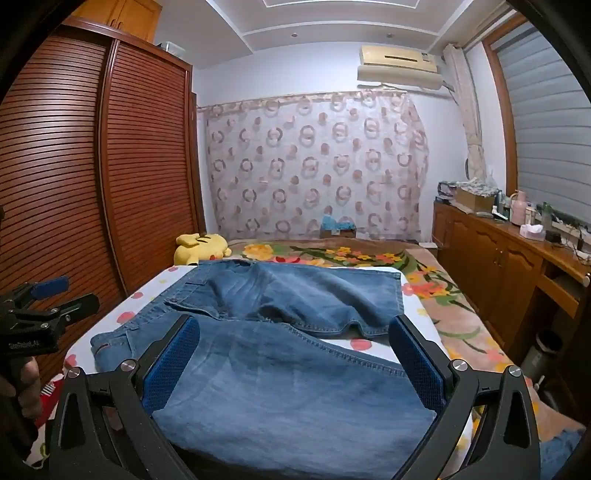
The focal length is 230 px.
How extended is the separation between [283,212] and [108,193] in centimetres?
160.4

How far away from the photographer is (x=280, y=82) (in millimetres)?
1769

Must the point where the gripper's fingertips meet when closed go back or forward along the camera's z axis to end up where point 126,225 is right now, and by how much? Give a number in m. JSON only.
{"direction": "forward", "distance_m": 0.729}

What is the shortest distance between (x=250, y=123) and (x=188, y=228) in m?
1.244

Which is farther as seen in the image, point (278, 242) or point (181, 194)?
point (278, 242)

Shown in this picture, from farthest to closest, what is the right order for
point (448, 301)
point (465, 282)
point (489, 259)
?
point (465, 282) > point (489, 259) > point (448, 301)

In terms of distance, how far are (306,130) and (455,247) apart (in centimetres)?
161.7

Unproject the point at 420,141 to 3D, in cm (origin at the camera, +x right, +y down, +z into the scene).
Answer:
(116.3, -101.7, 168.0)

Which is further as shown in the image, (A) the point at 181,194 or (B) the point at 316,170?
(B) the point at 316,170

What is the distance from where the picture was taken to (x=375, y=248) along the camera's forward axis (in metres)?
1.381

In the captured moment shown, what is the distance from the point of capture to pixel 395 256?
1230mm

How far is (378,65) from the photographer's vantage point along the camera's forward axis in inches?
56.14

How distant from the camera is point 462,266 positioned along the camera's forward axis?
1.385m

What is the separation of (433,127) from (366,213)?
109.3cm

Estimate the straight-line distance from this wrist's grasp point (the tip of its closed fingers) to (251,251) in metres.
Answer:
1.262

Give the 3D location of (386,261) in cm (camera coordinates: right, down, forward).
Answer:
(50.3, 3.5, 115.7)

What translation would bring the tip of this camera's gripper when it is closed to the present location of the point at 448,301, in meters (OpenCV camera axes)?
(0.597, 0.138, 0.596)

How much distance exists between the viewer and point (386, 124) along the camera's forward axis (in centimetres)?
171.5

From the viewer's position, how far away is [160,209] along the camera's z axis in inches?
43.10

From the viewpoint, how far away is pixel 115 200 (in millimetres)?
782

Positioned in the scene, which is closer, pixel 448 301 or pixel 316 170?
pixel 448 301

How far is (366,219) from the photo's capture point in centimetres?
205.4

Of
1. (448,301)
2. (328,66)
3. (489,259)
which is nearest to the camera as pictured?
(448,301)

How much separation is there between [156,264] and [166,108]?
89.0 cm

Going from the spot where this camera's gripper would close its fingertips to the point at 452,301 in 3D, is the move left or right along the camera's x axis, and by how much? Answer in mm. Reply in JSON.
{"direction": "right", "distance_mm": 609}

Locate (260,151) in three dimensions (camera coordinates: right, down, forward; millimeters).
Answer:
(-284, -964, 2007)

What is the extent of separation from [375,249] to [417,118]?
4.517 ft
